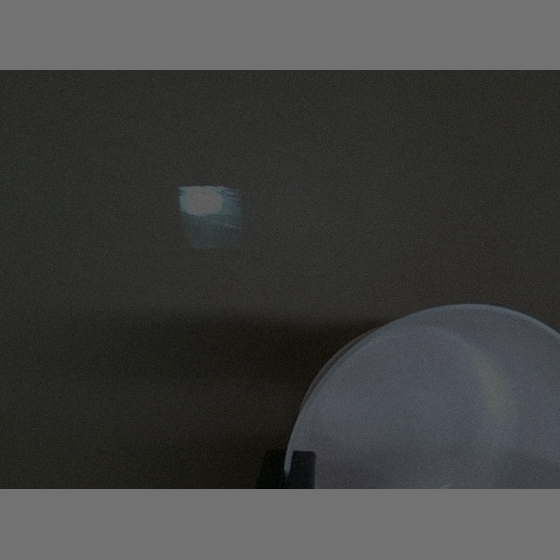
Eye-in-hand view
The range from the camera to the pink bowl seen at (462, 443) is 198 mm.
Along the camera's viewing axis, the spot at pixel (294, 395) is 240 mm out.
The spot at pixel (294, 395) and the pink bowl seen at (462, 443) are 84 mm apart.
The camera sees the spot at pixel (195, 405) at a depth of 240 mm.
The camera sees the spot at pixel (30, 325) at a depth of 239 mm.
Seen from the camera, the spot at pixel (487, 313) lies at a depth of 151 mm.
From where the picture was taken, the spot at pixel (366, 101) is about 236 mm away.
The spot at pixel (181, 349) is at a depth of 239 mm.
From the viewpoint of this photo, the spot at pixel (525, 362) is 172 mm away.
